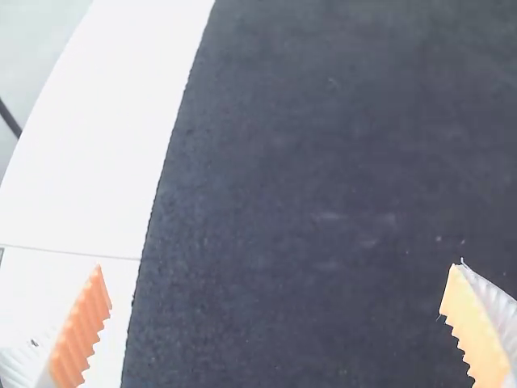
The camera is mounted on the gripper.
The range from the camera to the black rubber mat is 18.2 inches.
